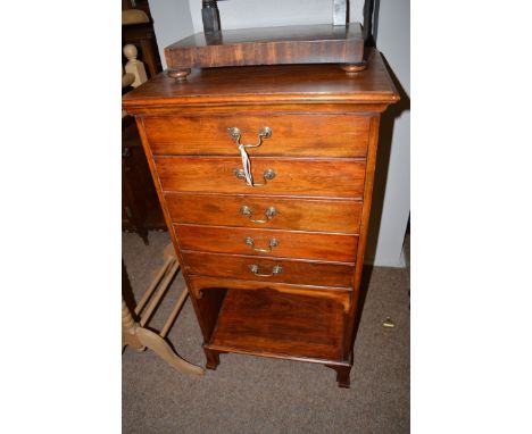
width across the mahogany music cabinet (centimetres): 49.7
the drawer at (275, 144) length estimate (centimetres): 48.2
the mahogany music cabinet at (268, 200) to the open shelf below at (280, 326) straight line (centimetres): 59.4
